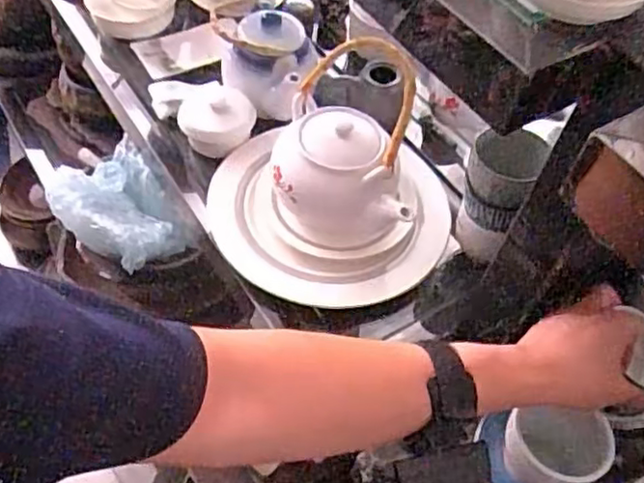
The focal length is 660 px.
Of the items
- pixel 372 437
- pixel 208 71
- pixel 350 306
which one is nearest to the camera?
pixel 372 437

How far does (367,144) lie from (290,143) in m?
0.079

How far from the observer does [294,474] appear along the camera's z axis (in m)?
0.829

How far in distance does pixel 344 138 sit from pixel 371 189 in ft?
0.186

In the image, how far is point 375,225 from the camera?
0.670 metres

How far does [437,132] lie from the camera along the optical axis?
2.782 ft

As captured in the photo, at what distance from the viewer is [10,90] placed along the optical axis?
1299mm

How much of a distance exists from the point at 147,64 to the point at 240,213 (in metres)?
0.312

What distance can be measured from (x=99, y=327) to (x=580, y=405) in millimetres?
364

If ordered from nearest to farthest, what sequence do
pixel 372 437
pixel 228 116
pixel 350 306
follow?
pixel 372 437 < pixel 350 306 < pixel 228 116

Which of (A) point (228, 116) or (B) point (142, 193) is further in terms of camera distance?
(B) point (142, 193)

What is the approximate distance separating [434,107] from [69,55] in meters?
0.651

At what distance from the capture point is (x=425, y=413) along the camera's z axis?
17.51 inches

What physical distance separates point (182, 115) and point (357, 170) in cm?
23.9

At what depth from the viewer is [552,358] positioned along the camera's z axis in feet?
1.561

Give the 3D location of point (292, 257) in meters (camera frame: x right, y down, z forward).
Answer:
(-0.031, 0.016, 0.685)

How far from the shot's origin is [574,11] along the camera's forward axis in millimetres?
387

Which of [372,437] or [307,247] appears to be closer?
[372,437]

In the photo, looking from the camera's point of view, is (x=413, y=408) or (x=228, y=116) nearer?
(x=413, y=408)

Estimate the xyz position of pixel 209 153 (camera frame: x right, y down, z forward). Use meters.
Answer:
(-0.133, -0.104, 0.778)

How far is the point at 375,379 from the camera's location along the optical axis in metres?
0.439

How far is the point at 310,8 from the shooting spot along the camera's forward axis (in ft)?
3.052

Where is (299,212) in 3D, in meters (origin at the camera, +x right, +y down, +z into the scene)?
(-0.023, -0.030, 0.681)
